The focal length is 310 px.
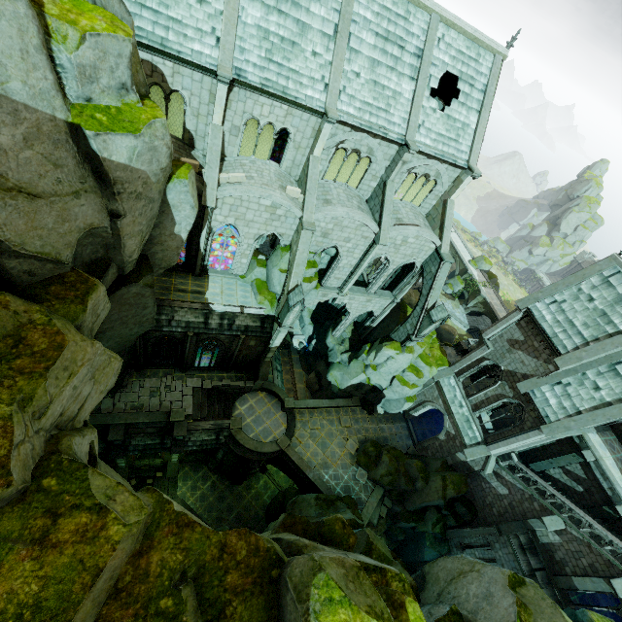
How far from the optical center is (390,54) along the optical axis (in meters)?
18.8

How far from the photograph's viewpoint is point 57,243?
31.2ft

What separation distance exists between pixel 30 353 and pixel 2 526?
13.3 feet

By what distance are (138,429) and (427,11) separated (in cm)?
3312

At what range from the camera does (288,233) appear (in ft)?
68.4

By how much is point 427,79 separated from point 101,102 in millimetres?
19365

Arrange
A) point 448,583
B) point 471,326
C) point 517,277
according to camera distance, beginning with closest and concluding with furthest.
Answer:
point 448,583 → point 471,326 → point 517,277

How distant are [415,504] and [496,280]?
159ft

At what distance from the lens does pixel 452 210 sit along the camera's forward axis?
2422cm

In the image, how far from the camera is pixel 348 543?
42.4 feet

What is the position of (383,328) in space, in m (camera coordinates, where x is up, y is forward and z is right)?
(-1.81, 31.39, 7.31)

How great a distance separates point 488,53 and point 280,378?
2996 centimetres

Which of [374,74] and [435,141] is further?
[435,141]

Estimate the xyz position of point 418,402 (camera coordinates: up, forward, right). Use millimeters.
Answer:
(-9284, 31438, 10856)

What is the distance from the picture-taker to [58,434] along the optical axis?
8.73m

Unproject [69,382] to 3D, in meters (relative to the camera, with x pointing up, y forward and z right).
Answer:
(-2.04, 8.89, -6.90)

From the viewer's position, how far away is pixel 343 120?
60.6 ft

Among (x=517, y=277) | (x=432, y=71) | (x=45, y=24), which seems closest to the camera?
(x=45, y=24)

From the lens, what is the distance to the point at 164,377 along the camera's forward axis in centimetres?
2438

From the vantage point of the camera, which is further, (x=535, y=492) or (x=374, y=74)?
(x=535, y=492)

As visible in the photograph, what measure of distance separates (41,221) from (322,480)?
24.7m

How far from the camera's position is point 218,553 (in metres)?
8.51

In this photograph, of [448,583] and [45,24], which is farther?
[448,583]
